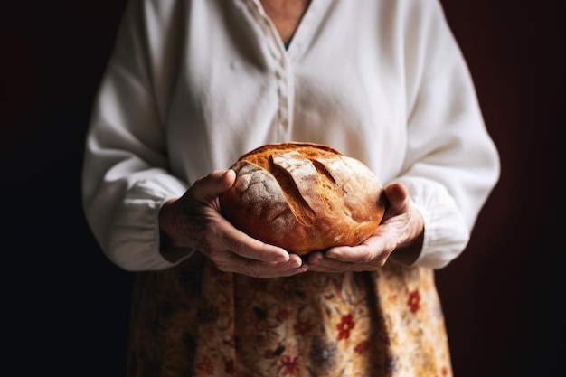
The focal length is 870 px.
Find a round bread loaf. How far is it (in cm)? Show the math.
Location: (303, 197)
Endpoints: (221, 193), (384, 206)
Span in pixels = √((384 - 221)² + (206 - 193)²) = 164 px
True span ≈ 19.0 cm
Distance = focal length × true span / span in pixels = 870 × 19.0 / 164 = 100.8 cm
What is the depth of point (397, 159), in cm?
122.6
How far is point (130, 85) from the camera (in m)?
1.253
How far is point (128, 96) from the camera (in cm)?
125.6
